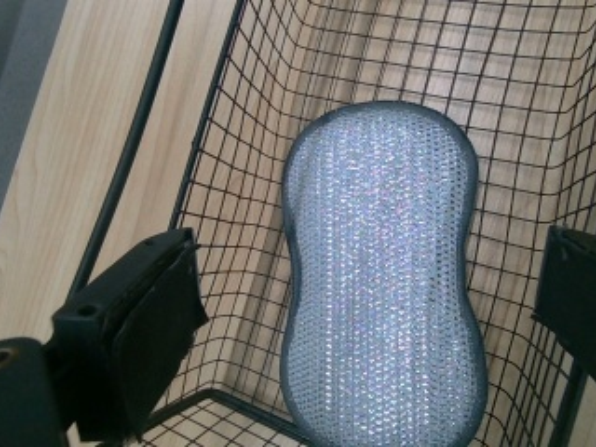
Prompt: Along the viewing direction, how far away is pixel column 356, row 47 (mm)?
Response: 223 mm.

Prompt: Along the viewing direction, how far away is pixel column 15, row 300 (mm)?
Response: 301 mm.

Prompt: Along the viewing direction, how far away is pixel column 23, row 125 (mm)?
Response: 1162 mm.

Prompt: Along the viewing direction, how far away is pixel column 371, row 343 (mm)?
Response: 184 mm.

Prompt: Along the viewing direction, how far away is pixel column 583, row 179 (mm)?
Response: 163 mm.

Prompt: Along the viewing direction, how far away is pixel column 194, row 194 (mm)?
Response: 250 mm.

